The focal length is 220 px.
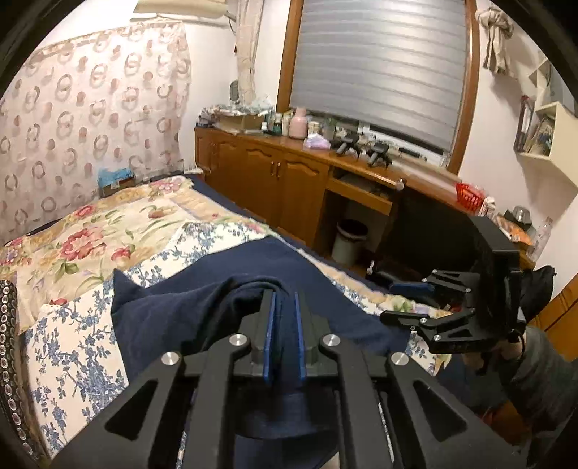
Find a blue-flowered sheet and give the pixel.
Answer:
(72, 346)

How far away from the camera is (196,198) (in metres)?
1.110

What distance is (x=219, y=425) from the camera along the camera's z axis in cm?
3.8

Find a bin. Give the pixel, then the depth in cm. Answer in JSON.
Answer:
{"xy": [349, 242], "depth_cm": 147.8}

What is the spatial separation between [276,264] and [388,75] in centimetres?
154.1

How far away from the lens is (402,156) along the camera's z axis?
1.183 m

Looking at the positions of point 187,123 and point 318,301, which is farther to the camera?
point 187,123

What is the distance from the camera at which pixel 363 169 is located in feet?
3.590

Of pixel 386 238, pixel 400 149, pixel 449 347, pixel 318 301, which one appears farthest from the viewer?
pixel 400 149

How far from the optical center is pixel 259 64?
1.554m

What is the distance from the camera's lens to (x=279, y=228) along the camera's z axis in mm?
1631

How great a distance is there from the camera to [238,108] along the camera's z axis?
4.956ft

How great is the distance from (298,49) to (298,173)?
1.183 m

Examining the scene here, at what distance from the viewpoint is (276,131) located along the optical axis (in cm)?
161.8

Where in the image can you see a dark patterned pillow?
(7, 325)

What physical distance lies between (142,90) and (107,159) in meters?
0.651

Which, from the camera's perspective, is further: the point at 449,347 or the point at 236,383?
the point at 449,347

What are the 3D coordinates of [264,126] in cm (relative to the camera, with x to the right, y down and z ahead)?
(-18.2, -90.8, 159.7)

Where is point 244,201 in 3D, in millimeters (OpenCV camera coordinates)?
(-355, -320, 1794)

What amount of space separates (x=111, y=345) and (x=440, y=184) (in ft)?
5.119
